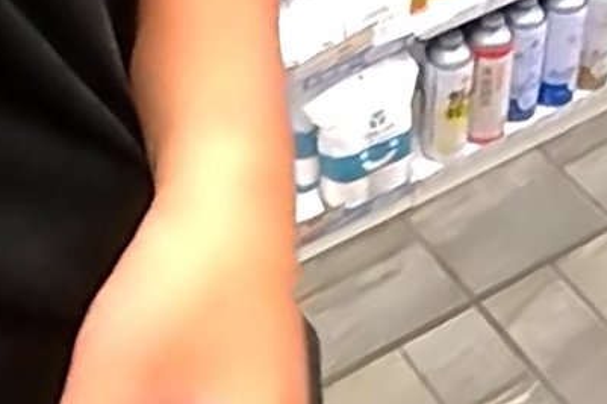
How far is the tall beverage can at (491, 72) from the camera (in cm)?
164.6
